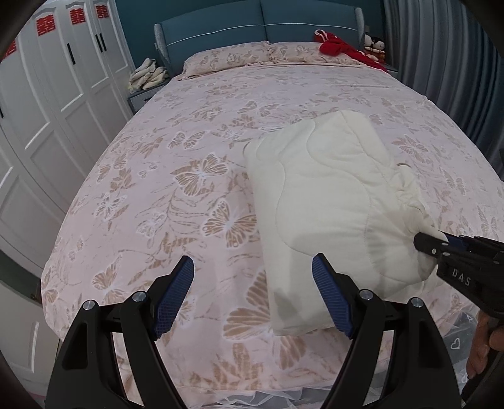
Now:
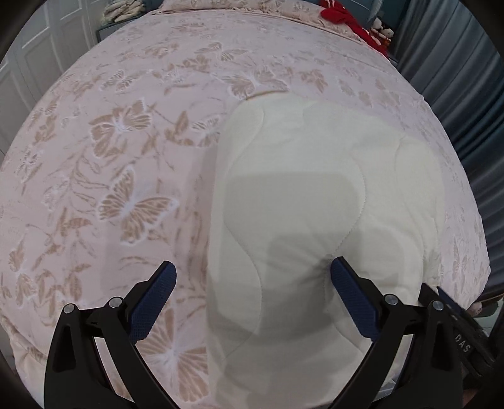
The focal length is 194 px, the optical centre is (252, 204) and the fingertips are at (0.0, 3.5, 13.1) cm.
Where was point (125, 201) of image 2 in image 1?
[225, 220]
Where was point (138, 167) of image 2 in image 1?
[229, 199]
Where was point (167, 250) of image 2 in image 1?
[265, 246]
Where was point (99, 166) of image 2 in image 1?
[194, 201]
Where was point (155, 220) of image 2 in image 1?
[252, 229]
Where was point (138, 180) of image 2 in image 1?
[232, 206]
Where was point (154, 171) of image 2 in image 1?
[243, 199]
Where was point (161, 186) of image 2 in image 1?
[251, 208]
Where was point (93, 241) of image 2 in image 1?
[201, 251]
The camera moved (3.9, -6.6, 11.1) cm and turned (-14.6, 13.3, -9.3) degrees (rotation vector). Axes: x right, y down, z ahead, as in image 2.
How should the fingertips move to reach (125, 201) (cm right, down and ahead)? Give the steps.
Same point in image 1: (225, 220)
Lens distortion: too large to triangulate
Depth by eye ≈ 21.1 cm
Right of the camera ≈ -16.2 cm
Down from the camera ≈ -0.4 cm
Offset = (right, down, depth) − fingertips = (-16.2, -0.4, 21.1) − (0.0, 3.5, 13.1) = (-16.2, -3.9, 8.0) cm
Between the fingers? no
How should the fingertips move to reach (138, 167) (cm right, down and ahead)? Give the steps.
Same point in image 1: (229, 199)
Lens distortion: too large to triangulate
Depth by eye ≈ 23.3 cm
Right of the camera ≈ -15.8 cm
Down from the camera ≈ -5.1 cm
Offset = (right, down, depth) − fingertips = (-15.8, -5.1, 23.3) − (0.0, 3.5, 13.1) = (-15.8, -8.6, 10.2) cm
Between the fingers? no
